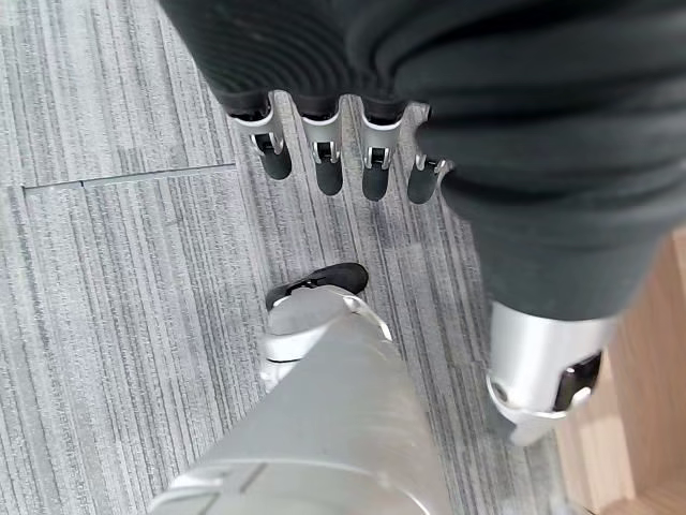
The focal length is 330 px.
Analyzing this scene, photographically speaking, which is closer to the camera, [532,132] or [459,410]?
[532,132]

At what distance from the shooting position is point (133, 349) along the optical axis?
49.9 centimetres

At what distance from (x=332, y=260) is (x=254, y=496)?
502mm

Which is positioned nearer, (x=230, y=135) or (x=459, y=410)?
(x=230, y=135)

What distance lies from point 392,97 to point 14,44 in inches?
27.85

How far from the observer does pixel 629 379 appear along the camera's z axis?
650 millimetres

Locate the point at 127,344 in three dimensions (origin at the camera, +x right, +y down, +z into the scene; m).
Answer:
(-0.332, 0.103, 0.497)

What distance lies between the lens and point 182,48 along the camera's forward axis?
53.7 centimetres

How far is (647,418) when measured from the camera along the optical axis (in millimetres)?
656

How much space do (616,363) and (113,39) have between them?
3.377 ft

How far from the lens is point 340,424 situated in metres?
0.133

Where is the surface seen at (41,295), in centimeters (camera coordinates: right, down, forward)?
(-43.7, 2.8, 47.2)

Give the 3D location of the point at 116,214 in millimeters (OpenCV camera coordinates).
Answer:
(-351, -92, 503)

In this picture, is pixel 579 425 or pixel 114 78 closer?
pixel 114 78

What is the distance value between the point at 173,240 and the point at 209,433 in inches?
11.95

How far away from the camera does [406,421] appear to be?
156 mm

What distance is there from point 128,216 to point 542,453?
0.869 metres

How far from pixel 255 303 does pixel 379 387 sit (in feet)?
1.339

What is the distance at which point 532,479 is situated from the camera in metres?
0.671

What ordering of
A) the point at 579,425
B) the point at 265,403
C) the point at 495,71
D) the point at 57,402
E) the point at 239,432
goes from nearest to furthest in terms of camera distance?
1. the point at 495,71
2. the point at 239,432
3. the point at 265,403
4. the point at 57,402
5. the point at 579,425

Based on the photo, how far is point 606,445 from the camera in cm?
63.4

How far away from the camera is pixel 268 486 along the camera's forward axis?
0.095 metres

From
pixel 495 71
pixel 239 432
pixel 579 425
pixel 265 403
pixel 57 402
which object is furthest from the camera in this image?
pixel 579 425
